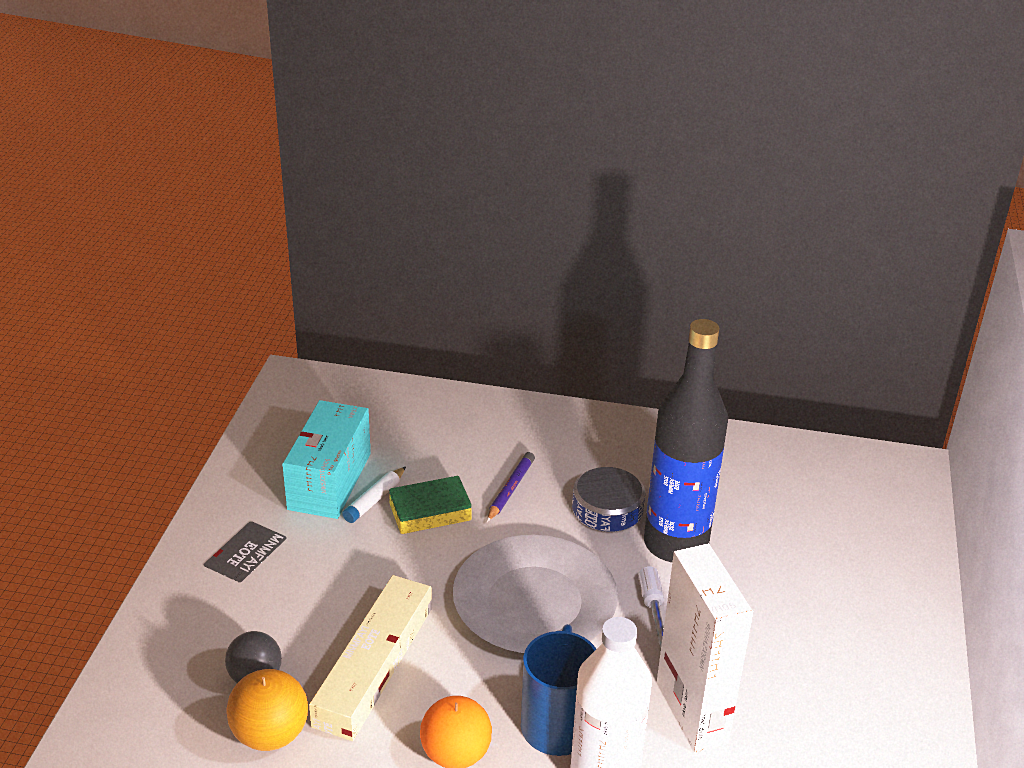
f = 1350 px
**Please tell me the depth of the sponge at (430,504) as seen from the camera.
(a) 0.35 m
(b) 0.95 m
(c) 0.58 m
(d) 1.58 m**
d

**The marker at (372,495) — depth?
(a) 1.60 m
(b) 1.00 m
(c) 0.62 m**
a

**Estimate depth: the spot at (818,625).
(a) 2.74 m
(b) 1.47 m
(c) 5.08 m**
b

**Which would the camera see as farther away: the box at (327,459) or the ball at (252,654)?
(a) the ball
(b) the box**
b

**Which one is farther, camera-wise: the spot at (709,407) or the spot at (796,479)?
(a) the spot at (709,407)
(b) the spot at (796,479)**
b

**Tell me whether the spot at (251,255) is closer to the camera than the spot at (422,512).
(a) No
(b) Yes**
a

**How far is the spot at (503,469) from me, looking through this camera?
(a) 3.83 m
(b) 5.79 m
(c) 2.53 m
(d) 1.67 m**
d

